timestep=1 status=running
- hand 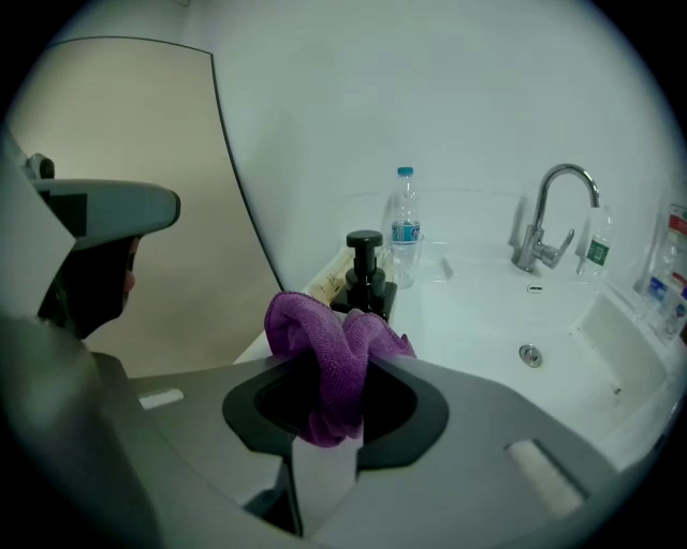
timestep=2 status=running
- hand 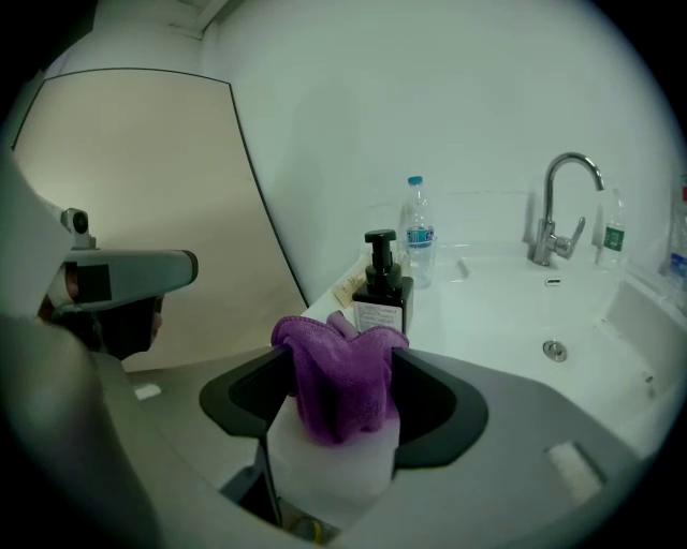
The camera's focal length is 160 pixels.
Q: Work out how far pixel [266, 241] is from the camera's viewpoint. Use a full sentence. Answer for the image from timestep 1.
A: The distance between the camera and pixel [266, 241] comes out to 57.8 centimetres.
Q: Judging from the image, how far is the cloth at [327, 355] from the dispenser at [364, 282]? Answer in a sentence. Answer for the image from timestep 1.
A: Measured in 3D, the distance from the cloth at [327, 355] to the dispenser at [364, 282] is 10.4 centimetres.
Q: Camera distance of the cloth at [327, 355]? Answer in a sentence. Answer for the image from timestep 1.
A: The distance between the lens and the cloth at [327, 355] is 7.8 centimetres.
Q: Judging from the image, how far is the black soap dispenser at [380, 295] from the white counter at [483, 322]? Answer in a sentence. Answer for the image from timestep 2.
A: Between the black soap dispenser at [380, 295] and the white counter at [483, 322], the distance is 19.1 centimetres.
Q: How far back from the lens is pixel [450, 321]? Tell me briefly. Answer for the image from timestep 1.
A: The distance between the lens and pixel [450, 321] is 23.6 centimetres.
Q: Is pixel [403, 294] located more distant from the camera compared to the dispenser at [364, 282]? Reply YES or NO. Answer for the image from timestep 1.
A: YES
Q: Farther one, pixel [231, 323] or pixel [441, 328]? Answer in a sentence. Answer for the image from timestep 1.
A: Between pixel [231, 323] and pixel [441, 328], the more distant from the lens is pixel [231, 323].
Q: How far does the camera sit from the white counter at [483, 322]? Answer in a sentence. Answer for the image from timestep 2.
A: In camera coordinates, the white counter at [483, 322] has a depth of 20.8 centimetres.
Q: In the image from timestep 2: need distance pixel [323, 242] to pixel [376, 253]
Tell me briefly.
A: The straight-line distance between pixel [323, 242] and pixel [376, 253] is 39.2 centimetres.
